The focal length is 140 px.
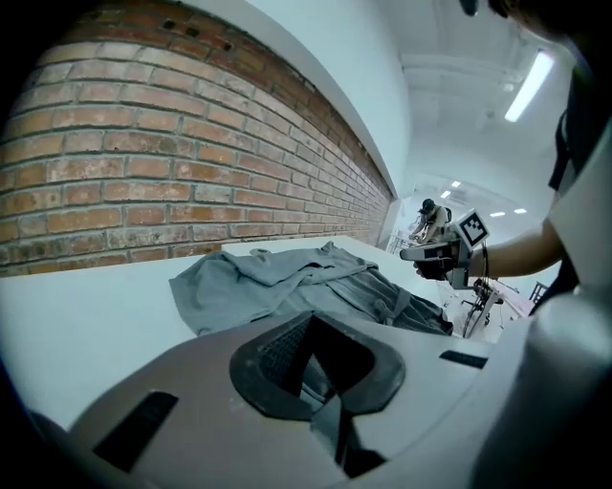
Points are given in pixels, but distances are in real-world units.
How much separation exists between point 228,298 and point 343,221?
3.403 feet

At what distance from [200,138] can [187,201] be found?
0.177 meters

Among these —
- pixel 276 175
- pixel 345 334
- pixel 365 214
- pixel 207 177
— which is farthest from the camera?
pixel 365 214

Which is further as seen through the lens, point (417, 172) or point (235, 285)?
point (417, 172)

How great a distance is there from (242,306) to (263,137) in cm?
51.2

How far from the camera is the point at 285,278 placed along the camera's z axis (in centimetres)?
28.5

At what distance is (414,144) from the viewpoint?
7.244 ft

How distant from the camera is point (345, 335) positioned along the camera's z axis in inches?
2.94

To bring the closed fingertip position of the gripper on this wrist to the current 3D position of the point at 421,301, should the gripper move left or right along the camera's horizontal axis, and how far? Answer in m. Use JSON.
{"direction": "right", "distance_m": 0.271}

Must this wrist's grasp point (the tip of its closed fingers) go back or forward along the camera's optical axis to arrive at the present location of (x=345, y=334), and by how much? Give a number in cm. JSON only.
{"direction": "back", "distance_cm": 3.5}

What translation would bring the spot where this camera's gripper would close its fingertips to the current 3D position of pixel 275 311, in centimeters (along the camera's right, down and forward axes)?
(-6.1, 5.7, 10.3)

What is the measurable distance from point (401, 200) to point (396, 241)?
2.695 ft

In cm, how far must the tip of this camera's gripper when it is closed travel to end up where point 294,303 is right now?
14.9

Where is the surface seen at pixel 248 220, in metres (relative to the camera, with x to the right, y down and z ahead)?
(-0.223, -0.083, 0.499)

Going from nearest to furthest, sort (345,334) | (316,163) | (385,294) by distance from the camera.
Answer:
1. (345,334)
2. (385,294)
3. (316,163)

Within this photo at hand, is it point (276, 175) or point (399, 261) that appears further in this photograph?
point (399, 261)

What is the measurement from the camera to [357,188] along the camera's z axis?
3.685ft

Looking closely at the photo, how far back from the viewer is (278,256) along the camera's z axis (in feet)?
1.102

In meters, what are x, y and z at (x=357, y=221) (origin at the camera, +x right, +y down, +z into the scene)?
(0.471, -0.215, 1.375)

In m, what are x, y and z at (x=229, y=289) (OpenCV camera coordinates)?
(-0.145, 0.087, 0.238)

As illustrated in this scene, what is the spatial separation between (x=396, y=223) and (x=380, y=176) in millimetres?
1485

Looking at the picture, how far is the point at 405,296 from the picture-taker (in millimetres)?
283

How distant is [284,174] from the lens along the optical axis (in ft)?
1.792

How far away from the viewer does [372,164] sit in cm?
122.6

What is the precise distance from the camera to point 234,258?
0.269 metres

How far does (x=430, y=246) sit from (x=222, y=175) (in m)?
0.565
